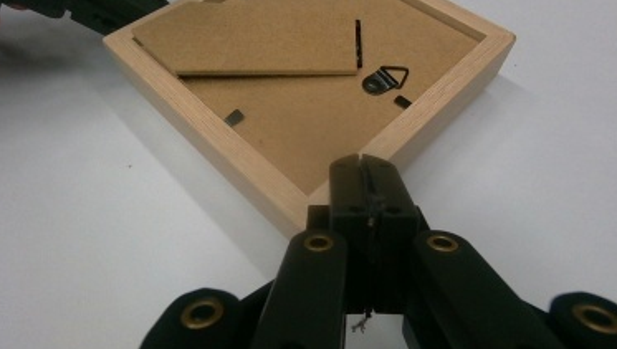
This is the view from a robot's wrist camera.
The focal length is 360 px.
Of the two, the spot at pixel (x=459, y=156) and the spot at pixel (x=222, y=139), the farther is the spot at pixel (x=459, y=156).
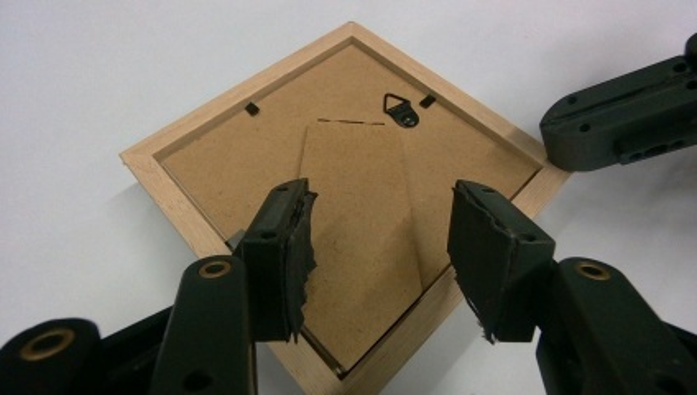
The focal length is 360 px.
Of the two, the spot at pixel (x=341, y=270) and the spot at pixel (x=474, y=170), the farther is the spot at pixel (x=474, y=170).
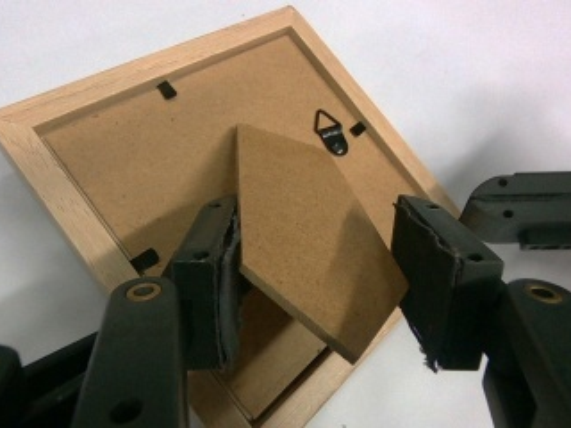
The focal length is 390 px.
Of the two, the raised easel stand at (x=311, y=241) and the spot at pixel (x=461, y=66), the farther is the spot at pixel (x=461, y=66).
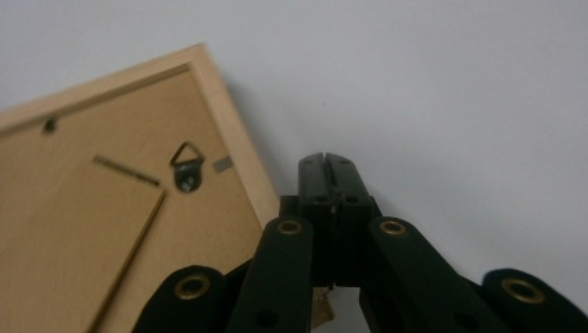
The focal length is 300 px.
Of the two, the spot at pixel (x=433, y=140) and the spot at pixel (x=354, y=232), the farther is the spot at pixel (x=433, y=140).
